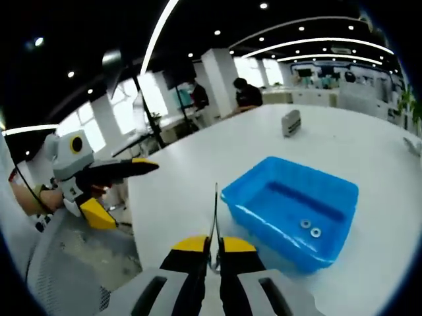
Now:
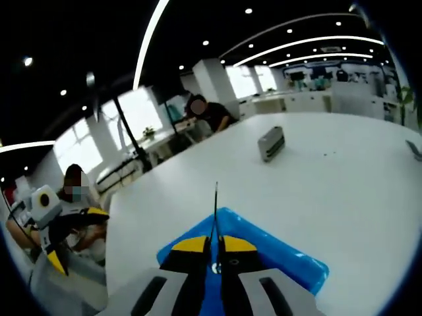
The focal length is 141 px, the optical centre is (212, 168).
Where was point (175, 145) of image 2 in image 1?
[181, 131]
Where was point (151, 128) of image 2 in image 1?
[158, 113]
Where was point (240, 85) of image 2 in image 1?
[247, 77]
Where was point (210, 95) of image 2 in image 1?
[218, 84]
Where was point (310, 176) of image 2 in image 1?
[325, 148]
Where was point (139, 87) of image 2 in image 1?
[146, 72]
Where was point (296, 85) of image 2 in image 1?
[303, 81]
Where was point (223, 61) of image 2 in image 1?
[232, 52]
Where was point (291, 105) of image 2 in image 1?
[298, 99]
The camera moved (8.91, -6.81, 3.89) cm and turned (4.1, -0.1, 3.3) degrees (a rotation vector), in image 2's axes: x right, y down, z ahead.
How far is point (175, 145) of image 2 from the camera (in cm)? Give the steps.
In image 1: (181, 131)
Lens distortion: small
Without the rotation = (181, 131) rotated by (-4.1, 0.1, -3.3) degrees = (180, 143)
Disparity in x = 180 - 175 = 5 px, too small to triangulate
Estimated depth: about 268.1 cm
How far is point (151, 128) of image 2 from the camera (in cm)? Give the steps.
In image 1: (158, 113)
Lens distortion: too large to triangulate
Estimated depth: about 289.3 cm
